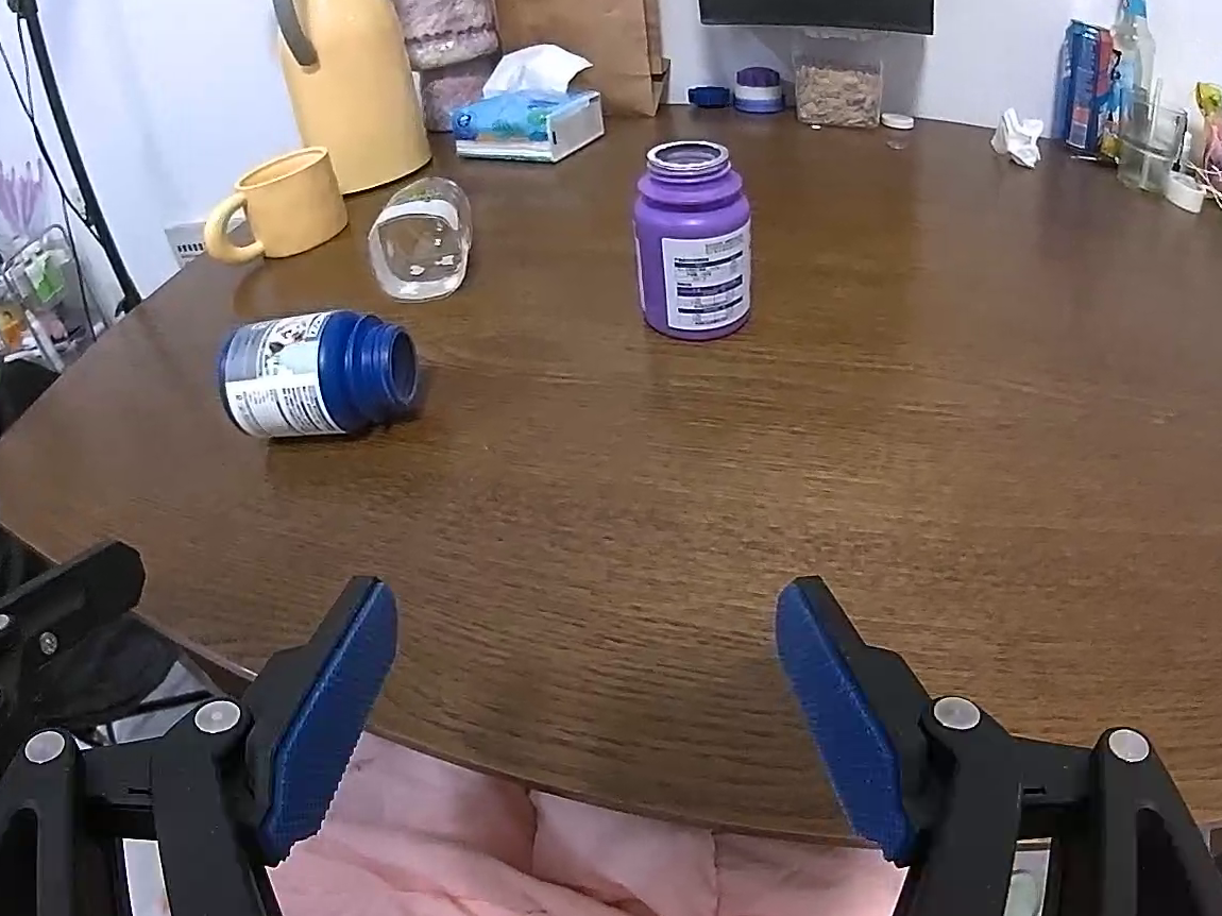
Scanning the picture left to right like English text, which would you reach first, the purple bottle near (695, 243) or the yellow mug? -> the yellow mug
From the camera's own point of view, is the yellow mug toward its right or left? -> left
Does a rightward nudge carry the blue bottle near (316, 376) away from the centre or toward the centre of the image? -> toward the centre
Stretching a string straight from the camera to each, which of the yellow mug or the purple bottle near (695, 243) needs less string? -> the purple bottle
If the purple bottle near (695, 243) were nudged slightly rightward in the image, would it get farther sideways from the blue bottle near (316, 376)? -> yes
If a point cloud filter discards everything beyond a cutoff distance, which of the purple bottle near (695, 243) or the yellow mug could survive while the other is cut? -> the purple bottle
